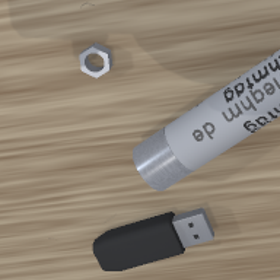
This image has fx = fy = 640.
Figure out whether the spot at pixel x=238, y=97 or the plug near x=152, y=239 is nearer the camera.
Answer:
The spot at pixel x=238, y=97.
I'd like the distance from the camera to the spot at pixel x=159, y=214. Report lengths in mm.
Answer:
242 millimeters.
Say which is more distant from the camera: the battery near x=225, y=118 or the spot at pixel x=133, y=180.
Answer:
The spot at pixel x=133, y=180.
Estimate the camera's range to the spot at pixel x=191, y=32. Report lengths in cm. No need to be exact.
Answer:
21 centimeters.
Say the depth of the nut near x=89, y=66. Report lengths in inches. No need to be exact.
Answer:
9 inches.
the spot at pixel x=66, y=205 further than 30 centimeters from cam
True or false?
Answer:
False.
